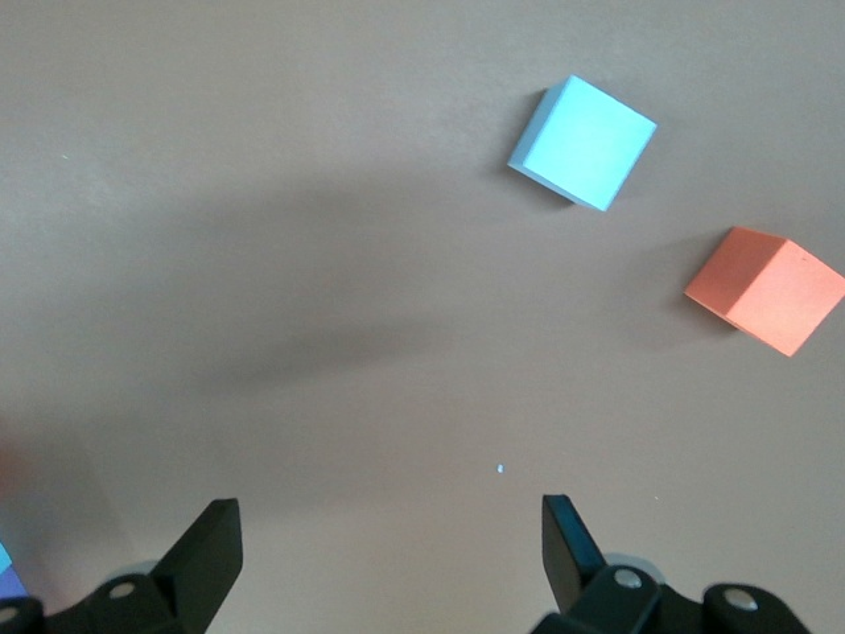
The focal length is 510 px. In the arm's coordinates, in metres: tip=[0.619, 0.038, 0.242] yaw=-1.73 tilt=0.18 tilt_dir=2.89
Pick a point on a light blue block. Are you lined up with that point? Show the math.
Light blue block: pixel (584, 140)
Where the gripper would land: (413, 303)
Gap right in the image ≈ 0.106 m
Gap up in the image ≈ 0.117 m
Image right, in the arm's axes = (cos(yaw), sin(yaw)) = (cos(-1.73), sin(-1.73)) = (-0.159, -0.987)
Image up, in the arm's axes = (-sin(yaw), cos(yaw)) = (0.987, -0.159)
Move = gap right · image right + gap up · image up = 0.106 · (-0.159, -0.987) + 0.117 · (0.987, -0.159) = (0.099, -0.123) m
Target = tip + move = (0.619, 0.038) + (0.099, -0.123) = (0.718, -0.085) m
Length of the move = √(0.099² + (-0.123)²) = 0.158 m
Lined up (within 0.02 m)? 0.158 ≥ 0.02, so no
